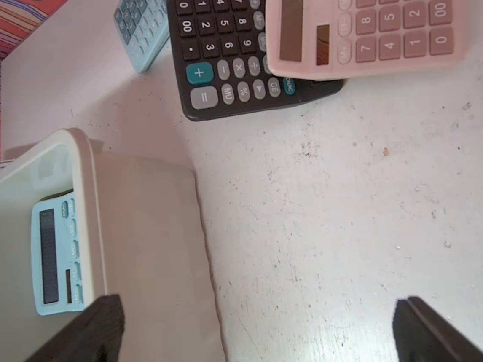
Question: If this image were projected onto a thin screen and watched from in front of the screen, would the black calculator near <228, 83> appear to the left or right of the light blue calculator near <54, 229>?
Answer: right

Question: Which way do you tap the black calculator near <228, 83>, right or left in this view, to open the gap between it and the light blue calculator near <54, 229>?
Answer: right

